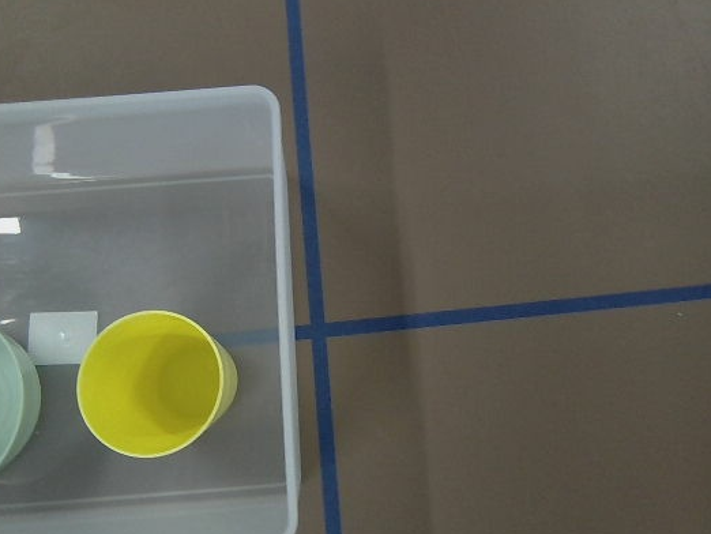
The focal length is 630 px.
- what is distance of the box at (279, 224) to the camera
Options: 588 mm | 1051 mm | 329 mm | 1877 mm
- 329 mm
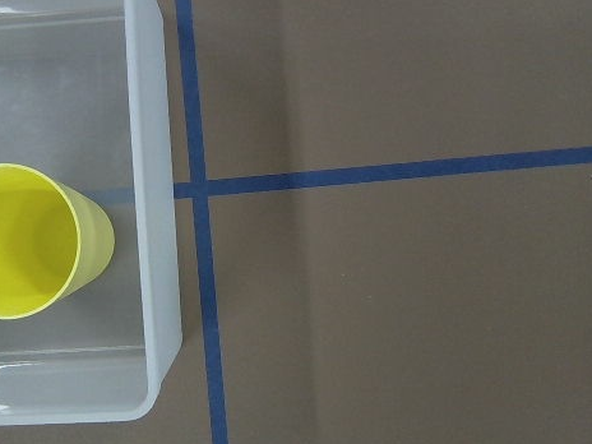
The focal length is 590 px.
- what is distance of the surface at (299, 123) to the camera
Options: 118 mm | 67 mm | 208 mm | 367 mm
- 367 mm
